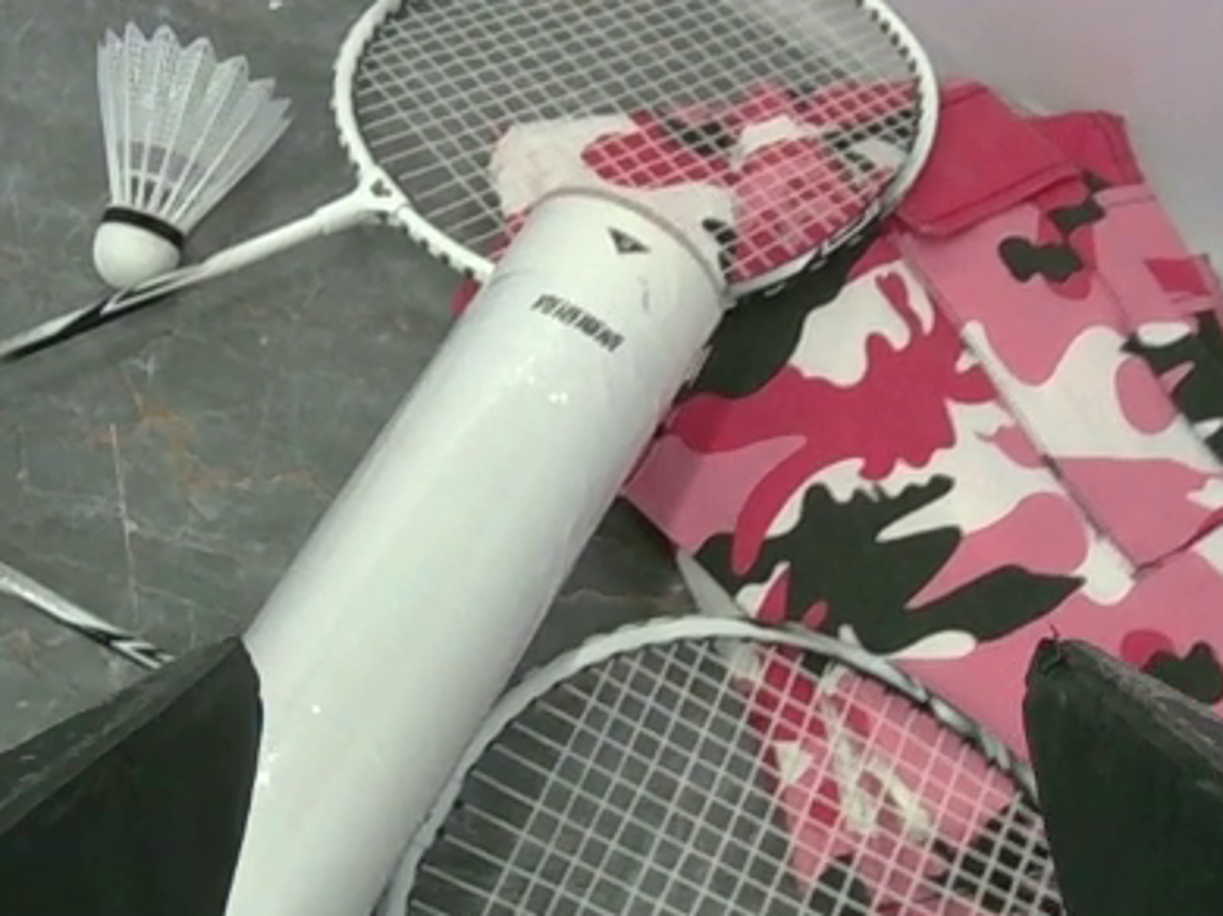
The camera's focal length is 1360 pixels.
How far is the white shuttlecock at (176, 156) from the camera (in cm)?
42.3
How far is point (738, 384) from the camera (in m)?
0.459
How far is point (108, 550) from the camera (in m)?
0.414
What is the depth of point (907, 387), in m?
0.477
